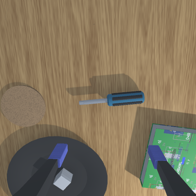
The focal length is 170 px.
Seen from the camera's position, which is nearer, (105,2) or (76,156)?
(105,2)

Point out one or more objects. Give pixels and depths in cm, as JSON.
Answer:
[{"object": "coaster", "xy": [23, 106], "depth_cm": 35.6}, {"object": "cube", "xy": [62, 179], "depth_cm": 36.6}, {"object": "plate", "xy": [74, 162], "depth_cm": 38.6}, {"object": "screwdriver", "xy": [118, 98], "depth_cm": 32.4}, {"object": "book", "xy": [195, 158], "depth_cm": 35.1}]

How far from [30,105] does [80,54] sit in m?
0.14

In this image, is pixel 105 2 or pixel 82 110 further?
pixel 82 110

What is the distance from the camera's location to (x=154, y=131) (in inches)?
13.71

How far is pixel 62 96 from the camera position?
0.35 metres

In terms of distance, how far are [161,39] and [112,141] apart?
23.6 centimetres

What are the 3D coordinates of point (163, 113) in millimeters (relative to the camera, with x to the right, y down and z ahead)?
(142, 34, 357)

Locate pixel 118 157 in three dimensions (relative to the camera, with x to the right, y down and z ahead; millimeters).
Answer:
(48, 137, 385)

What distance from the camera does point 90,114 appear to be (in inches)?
14.21

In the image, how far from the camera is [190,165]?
0.35m

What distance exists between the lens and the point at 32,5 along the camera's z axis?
312 mm

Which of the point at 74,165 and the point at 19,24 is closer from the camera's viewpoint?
the point at 19,24

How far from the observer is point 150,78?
0.34 meters

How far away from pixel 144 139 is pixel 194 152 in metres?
0.11

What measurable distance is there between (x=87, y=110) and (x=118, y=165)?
15.2 cm

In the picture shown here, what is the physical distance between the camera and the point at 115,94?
1.087 feet

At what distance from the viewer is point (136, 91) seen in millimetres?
330
